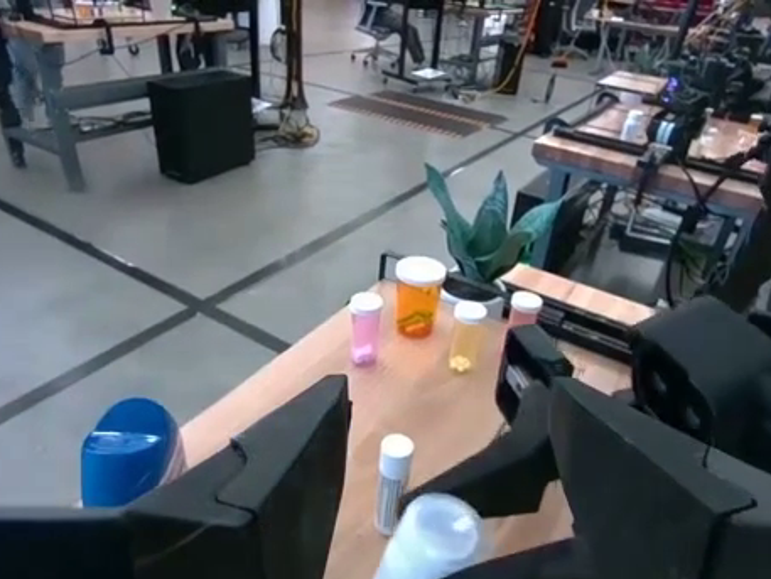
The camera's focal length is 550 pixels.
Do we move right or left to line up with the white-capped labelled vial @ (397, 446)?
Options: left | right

left

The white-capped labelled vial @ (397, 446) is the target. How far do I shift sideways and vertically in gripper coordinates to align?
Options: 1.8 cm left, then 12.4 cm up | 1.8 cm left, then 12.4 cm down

1.8 cm left, then 12.4 cm down

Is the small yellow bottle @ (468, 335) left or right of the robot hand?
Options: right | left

right

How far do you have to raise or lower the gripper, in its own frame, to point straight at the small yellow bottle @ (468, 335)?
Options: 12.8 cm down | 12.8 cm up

12.8 cm down

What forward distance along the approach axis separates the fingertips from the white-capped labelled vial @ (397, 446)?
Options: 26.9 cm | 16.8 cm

16.8 cm

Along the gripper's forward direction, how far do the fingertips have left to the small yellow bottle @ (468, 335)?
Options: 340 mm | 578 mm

340 mm

